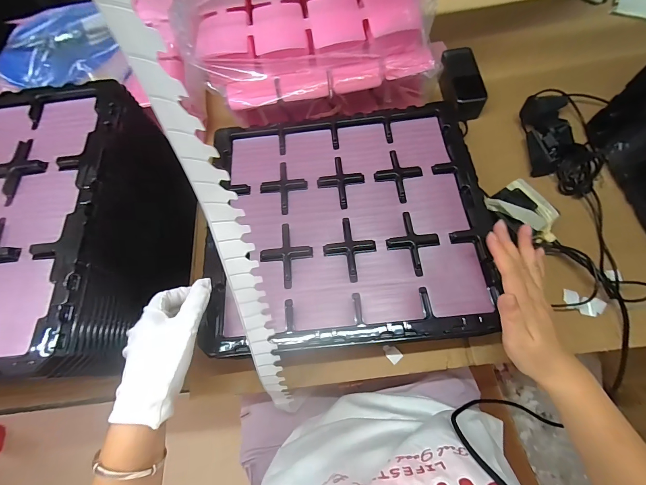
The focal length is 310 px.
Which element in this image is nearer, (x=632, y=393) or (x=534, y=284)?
(x=534, y=284)

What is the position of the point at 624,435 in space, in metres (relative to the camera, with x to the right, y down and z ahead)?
(0.289, 0.185, 0.293)

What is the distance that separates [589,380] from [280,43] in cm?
55.8

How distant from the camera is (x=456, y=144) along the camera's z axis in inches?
17.44

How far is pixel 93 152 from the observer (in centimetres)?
33.8

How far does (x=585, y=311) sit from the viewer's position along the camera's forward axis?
1.370 ft

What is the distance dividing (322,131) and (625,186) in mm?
475

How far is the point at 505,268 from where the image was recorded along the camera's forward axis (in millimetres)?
333

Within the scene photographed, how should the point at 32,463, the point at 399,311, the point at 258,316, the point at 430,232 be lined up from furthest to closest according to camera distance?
the point at 32,463 → the point at 430,232 → the point at 399,311 → the point at 258,316

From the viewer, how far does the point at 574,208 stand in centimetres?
47.7

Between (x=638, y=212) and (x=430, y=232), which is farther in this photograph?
(x=638, y=212)

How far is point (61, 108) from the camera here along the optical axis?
38.8 centimetres

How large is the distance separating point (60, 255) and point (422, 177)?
429 millimetres

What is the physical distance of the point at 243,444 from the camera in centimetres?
52.2

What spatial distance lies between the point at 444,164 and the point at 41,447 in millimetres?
1706

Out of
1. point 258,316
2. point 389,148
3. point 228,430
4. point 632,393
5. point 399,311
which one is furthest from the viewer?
point 632,393

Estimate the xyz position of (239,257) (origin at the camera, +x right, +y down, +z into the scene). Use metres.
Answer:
(-0.072, 0.013, 0.264)

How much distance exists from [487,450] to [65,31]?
86.8 cm

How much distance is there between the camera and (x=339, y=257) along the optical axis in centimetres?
39.1

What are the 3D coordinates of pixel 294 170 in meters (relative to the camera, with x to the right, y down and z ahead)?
(-0.042, -0.106, 0.451)

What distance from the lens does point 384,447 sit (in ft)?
1.115

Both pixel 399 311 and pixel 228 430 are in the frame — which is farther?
pixel 228 430

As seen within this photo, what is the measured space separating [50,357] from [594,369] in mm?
1022
